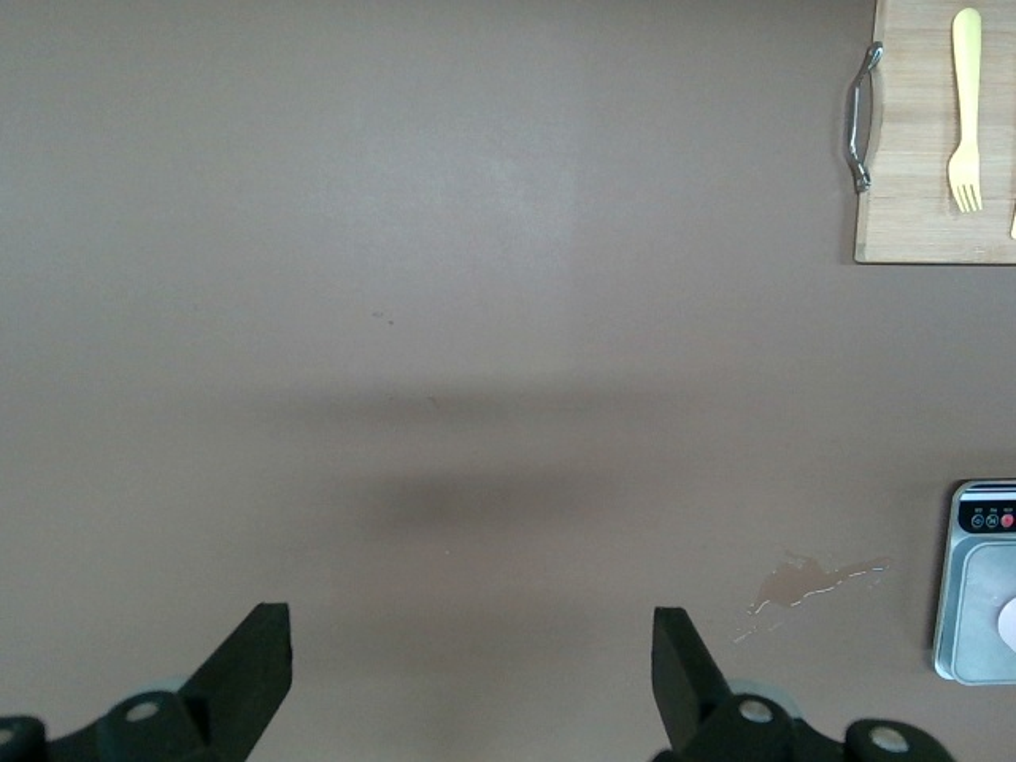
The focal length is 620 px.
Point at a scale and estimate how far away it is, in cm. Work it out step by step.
Pixel: (975, 627)
Edge pixels: (974, 481), (974, 685)
Size in the image = 685 - 481 = 204 px
True size ≈ 20.0 cm
Depth = focal length × true size / size in the image = 620 × 20.0 / 204 = 60.8 cm
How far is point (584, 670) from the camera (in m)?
0.595
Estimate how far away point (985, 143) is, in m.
0.510
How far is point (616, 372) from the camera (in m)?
0.541
